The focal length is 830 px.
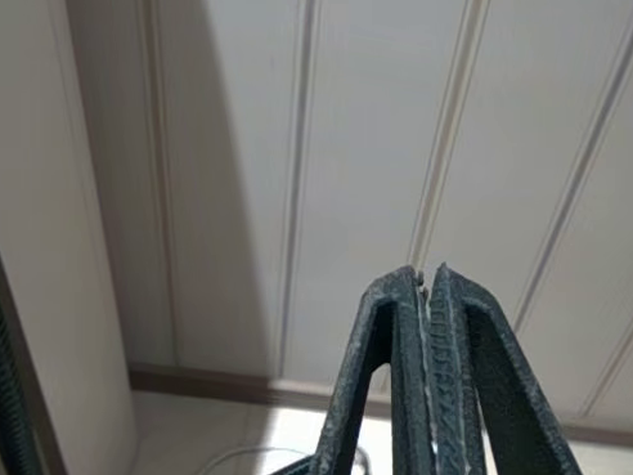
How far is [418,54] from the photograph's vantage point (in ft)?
1.96

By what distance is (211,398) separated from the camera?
0.97 meters

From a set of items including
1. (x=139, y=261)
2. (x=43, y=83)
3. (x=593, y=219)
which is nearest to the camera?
(x=43, y=83)

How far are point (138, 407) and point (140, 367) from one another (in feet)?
0.18

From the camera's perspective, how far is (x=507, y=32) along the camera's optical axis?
0.57 m

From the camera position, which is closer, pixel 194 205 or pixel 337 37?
pixel 337 37

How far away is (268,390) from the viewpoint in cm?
93.9

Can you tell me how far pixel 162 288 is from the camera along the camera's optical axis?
832 mm

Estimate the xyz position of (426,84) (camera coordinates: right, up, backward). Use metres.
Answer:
(0.080, 0.109, -0.612)

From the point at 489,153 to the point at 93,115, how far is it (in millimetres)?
316

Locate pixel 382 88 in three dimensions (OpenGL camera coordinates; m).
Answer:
(0.049, 0.108, -0.621)

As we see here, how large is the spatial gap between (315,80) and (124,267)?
303 millimetres

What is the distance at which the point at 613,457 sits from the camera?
92.2cm

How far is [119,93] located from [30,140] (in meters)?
0.15

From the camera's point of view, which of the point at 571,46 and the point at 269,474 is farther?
the point at 269,474

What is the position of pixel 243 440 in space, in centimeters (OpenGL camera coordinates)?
(-8.3, -23.3, -93.7)

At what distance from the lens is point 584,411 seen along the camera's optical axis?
87.1cm

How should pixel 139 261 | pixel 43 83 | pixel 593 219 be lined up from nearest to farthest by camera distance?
pixel 43 83 < pixel 593 219 < pixel 139 261

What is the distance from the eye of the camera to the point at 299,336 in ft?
2.80

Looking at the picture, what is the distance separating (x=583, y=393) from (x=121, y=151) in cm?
51.4

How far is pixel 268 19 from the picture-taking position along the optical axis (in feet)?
1.97

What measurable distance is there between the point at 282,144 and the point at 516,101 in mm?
187

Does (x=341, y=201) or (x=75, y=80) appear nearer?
(x=75, y=80)
